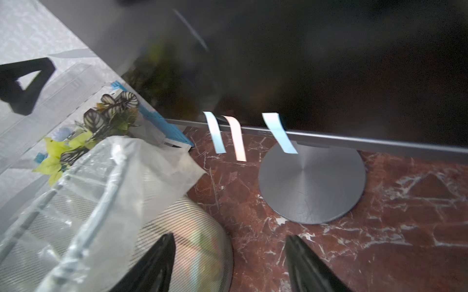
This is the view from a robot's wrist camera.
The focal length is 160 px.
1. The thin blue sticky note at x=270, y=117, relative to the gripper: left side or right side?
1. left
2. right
2
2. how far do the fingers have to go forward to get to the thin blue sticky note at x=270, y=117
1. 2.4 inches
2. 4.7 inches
2
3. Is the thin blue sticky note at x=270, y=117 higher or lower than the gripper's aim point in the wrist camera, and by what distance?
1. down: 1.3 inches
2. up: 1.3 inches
2
